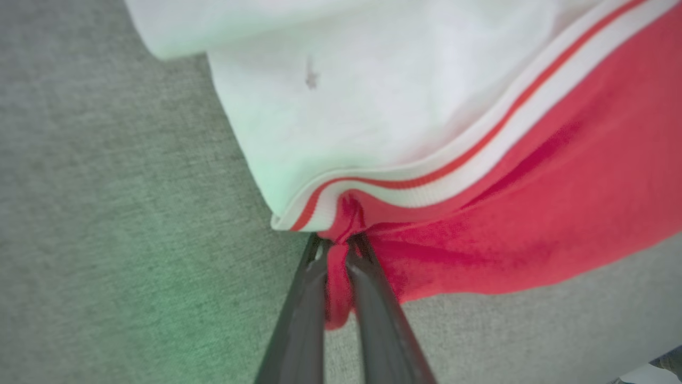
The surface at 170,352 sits 7.8 centimetres from the camera.
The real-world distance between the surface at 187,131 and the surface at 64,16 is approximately 3.7 centimetres.
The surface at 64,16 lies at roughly 5.5 centimetres from the camera.
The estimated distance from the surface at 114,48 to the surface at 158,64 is 1.0 centimetres.
